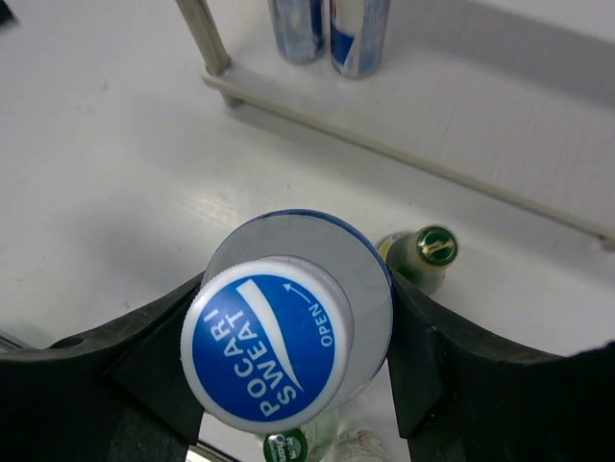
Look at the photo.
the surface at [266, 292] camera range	0.073 m
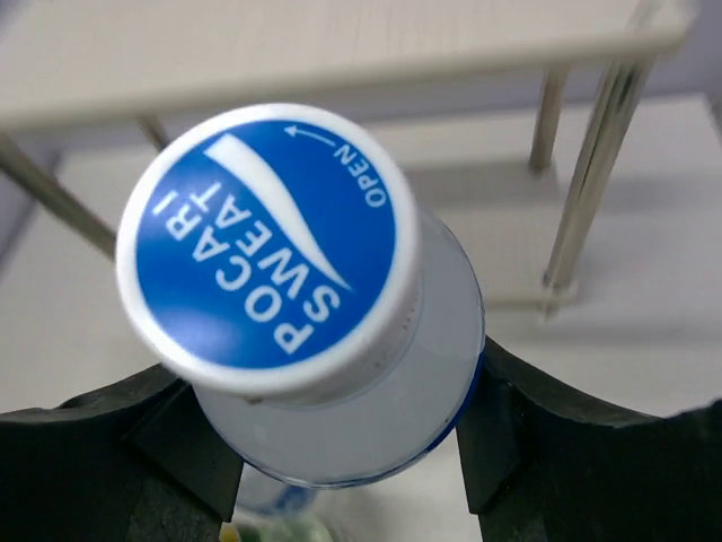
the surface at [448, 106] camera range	0.703 m
